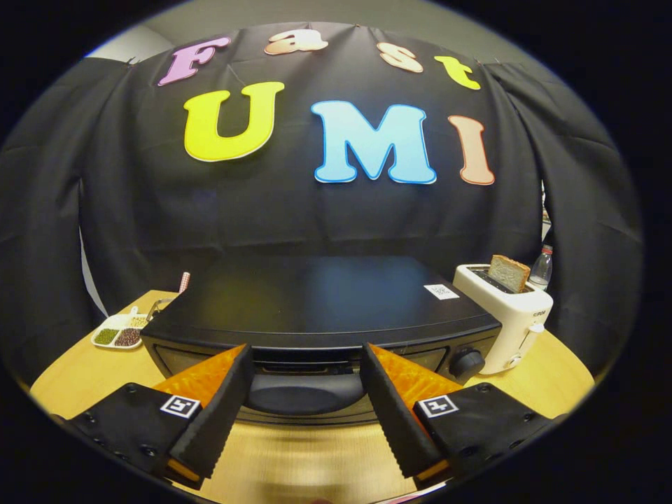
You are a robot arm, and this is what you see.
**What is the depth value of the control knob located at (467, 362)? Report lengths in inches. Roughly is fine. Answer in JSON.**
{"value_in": 6}

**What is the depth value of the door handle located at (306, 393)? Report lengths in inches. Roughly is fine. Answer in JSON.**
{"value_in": 4}

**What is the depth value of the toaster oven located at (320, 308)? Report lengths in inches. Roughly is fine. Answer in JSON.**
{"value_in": 8}

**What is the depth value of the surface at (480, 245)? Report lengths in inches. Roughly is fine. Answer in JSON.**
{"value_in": 27}

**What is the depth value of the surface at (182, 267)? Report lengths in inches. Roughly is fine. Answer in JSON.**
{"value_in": 22}

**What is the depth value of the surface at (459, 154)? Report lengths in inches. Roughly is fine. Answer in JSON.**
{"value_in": 24}

